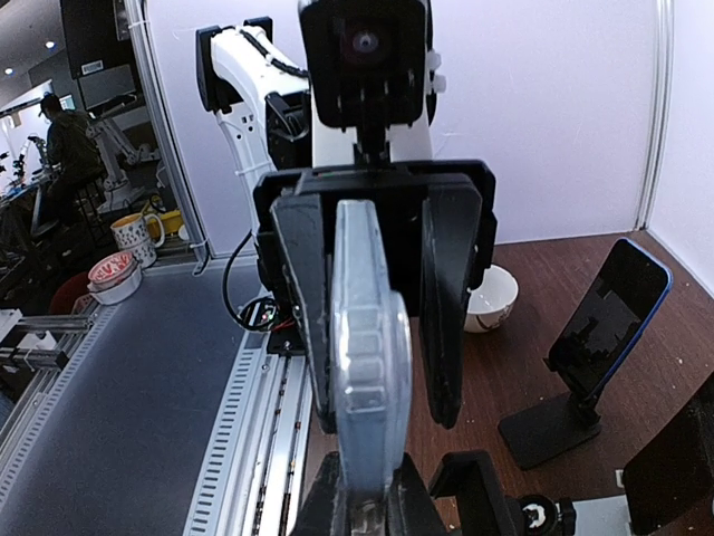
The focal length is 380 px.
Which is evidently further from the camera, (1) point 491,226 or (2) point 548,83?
(2) point 548,83

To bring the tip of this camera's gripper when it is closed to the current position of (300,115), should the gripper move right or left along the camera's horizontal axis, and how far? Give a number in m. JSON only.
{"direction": "left", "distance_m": 0.045}

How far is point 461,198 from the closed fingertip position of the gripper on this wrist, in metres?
0.09

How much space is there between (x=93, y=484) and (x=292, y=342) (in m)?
0.36

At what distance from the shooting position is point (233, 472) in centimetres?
37.8

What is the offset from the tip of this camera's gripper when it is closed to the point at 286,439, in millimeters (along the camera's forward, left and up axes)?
(325, 93, -154)

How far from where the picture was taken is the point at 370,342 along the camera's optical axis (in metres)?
0.06

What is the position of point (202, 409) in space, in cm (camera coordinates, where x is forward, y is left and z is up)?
(46.2, 21.9, -19.7)

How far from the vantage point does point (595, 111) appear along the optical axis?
617 millimetres

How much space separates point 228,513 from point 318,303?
0.37 metres

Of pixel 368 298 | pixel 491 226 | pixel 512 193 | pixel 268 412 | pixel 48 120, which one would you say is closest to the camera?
pixel 368 298

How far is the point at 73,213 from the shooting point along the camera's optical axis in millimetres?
2588

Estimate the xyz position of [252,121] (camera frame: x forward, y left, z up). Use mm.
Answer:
(441, 138, 181)

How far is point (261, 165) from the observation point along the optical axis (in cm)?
46.8

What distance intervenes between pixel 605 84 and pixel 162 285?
1011 mm

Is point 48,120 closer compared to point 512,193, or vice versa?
point 512,193

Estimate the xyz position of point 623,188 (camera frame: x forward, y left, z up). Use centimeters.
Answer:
(70.5, -58.9, 17.4)

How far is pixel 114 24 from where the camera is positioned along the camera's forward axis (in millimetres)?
584

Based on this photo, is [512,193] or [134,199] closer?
[512,193]

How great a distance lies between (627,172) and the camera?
68.4 centimetres

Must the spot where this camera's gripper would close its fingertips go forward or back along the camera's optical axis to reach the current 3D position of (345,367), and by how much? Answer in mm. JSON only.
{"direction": "back", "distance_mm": 31}

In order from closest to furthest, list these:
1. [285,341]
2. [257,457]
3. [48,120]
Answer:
1. [257,457]
2. [285,341]
3. [48,120]

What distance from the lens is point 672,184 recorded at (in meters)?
0.61

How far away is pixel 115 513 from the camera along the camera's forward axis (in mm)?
322

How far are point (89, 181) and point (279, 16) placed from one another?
299.3 centimetres

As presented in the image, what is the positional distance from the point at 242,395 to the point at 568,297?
521 mm

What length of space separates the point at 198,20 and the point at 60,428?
727 millimetres
